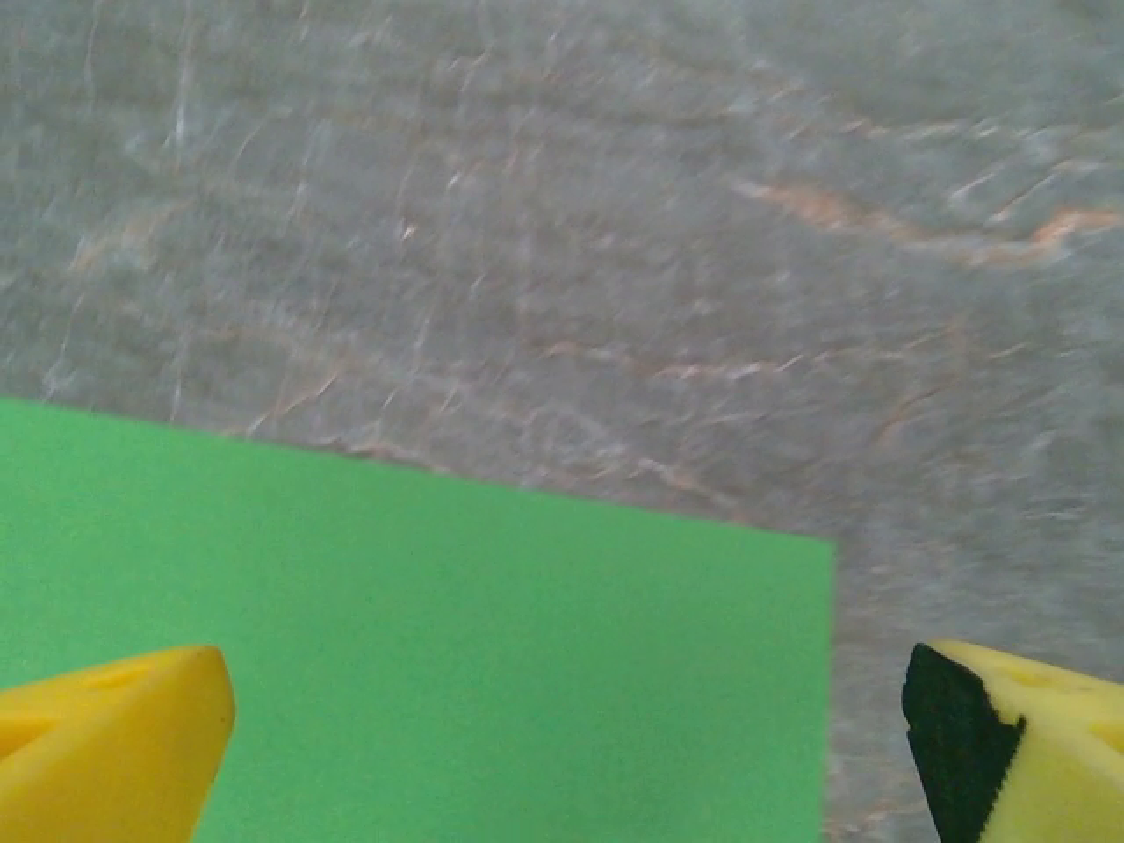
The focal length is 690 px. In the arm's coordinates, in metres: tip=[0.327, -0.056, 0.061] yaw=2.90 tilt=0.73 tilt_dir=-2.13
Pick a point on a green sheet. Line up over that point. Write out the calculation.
Green sheet: pixel (475, 662)
Spot straight below the gripper: (500, 650)
Gap right in the picture ≈ -0.005 m
Gap up in the picture ≈ -0.002 m
Picture right, in the arm's axes = (cos(yaw), sin(yaw)) = (cos(2.90), sin(2.90)) = (-0.971, 0.239)
Picture up, in the arm's axes = (-sin(yaw), cos(yaw)) = (-0.239, -0.971)
Move = gap right · picture right + gap up · picture up = -0.005 · (-0.971, 0.239) + (-0.002) · (-0.239, -0.971) = (0.005, 0.001) m
New position = tip + move = (0.327, -0.056) + (0.005, 0.001) = (0.332, -0.055) m
Distance to move = √(0.005² + 0.001²) = 0.005 m
Already lined up (within 0.02 m)? 0.005 < 0.02, so yes
